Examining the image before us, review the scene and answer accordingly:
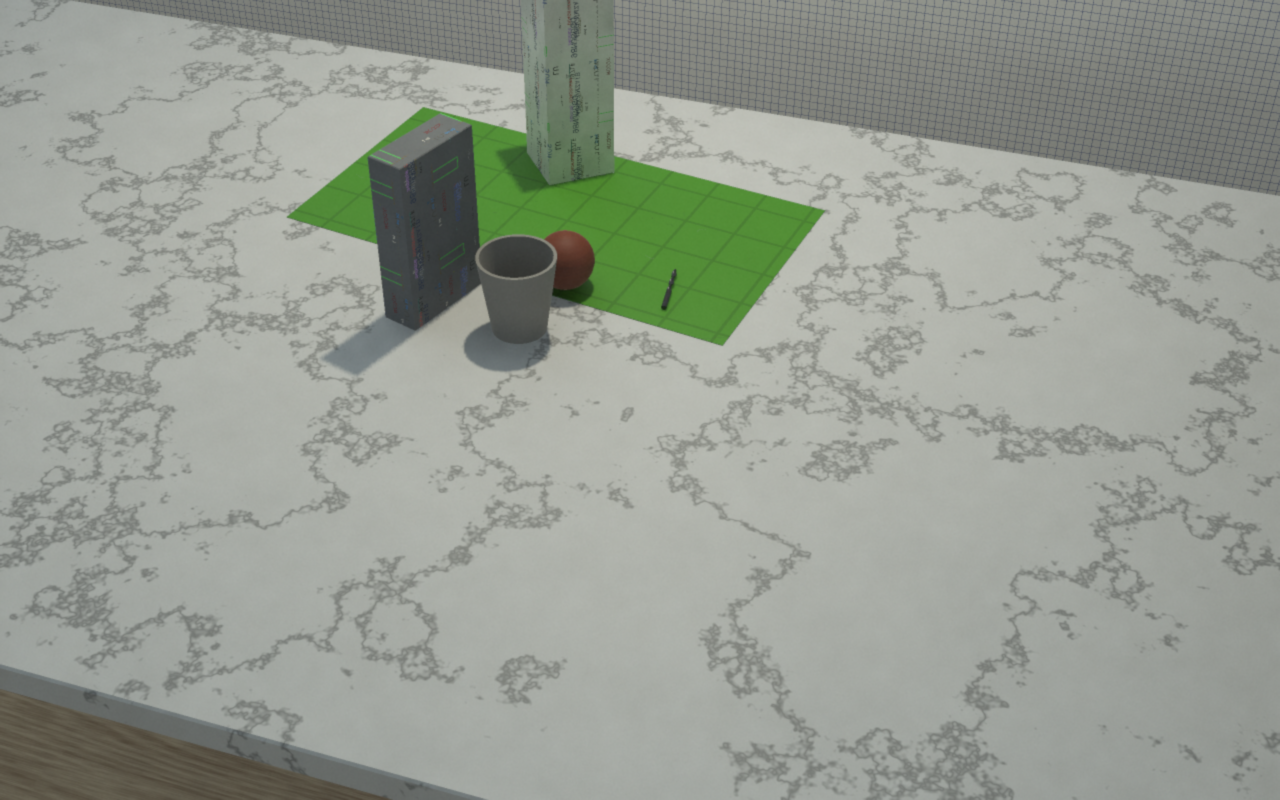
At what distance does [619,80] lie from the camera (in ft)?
6.823

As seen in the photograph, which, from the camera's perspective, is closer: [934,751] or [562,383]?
[934,751]

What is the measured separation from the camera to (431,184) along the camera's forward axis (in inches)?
56.73

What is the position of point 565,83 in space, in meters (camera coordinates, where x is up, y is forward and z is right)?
(0.321, 1.640, -0.076)

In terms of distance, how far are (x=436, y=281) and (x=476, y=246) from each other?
59mm

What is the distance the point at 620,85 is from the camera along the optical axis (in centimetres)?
208.4

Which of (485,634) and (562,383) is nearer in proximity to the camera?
(485,634)

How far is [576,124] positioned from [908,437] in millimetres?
520

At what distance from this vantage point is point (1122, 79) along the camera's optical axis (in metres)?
1.868

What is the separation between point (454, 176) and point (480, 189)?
0.236 meters

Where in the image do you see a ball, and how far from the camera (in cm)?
[571,259], 151.8 cm

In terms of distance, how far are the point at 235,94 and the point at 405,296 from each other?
1.704 feet

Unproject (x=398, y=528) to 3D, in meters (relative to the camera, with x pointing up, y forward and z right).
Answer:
(-0.103, 1.296, -0.193)

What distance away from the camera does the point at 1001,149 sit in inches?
77.52

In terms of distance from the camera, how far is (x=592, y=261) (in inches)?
60.47

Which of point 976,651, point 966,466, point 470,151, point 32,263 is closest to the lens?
point 976,651

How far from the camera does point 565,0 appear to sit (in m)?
1.585

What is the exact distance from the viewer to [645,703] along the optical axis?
1156 millimetres
